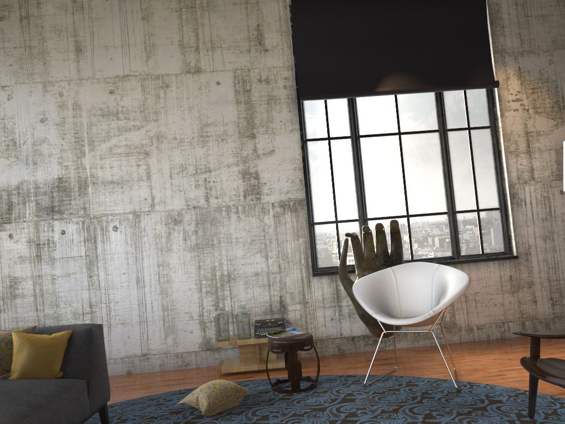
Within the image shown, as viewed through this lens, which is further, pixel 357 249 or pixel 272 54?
pixel 272 54

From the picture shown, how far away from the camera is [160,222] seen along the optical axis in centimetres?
579

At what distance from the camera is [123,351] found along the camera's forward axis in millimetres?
5665

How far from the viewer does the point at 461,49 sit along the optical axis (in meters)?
6.09

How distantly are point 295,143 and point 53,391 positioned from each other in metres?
3.96

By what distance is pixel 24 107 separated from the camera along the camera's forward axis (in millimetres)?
5806

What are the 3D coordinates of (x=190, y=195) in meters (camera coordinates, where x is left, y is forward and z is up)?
(1.10, 5.83, 0.39)

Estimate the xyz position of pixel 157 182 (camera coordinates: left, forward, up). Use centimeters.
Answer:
(149, 582, 54)

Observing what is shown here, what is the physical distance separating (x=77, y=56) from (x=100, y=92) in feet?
1.73

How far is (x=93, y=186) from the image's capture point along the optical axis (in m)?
5.78

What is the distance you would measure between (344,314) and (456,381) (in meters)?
1.84

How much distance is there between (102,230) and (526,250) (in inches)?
201

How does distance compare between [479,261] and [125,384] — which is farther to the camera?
[479,261]

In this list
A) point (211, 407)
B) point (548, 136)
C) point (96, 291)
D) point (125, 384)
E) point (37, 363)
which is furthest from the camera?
point (548, 136)

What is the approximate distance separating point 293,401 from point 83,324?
1757mm

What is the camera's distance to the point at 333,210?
19.7ft

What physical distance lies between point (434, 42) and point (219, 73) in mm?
2688

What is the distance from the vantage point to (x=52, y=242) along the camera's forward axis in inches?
225

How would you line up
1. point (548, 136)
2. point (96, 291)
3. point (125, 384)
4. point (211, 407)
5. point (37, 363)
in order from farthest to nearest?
point (548, 136) > point (96, 291) > point (125, 384) > point (211, 407) > point (37, 363)

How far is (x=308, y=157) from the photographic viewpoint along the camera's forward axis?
19.8 ft

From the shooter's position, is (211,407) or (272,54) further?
(272,54)

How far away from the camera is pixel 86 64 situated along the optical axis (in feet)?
19.3

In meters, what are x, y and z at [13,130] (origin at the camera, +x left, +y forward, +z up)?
(3.18, 5.78, 1.16)
